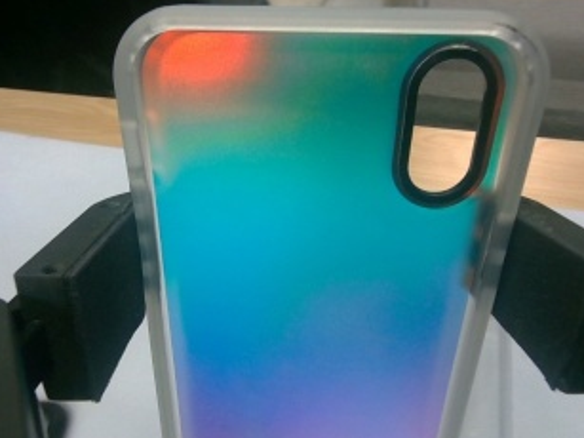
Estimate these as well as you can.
Prompt: Which is the closer of the two, the point at (128, 379) or the point at (406, 238)?
Response: point at (406, 238)

Prompt: Measure the point at (406, 238) to the point at (128, 379), straight line. (Unit: metres) Just the number.
Response: 0.239

Prompt: In this picture, how far from the camera is the point at (84, 421)? (Unit: metres) Just the number.
Response: 0.247

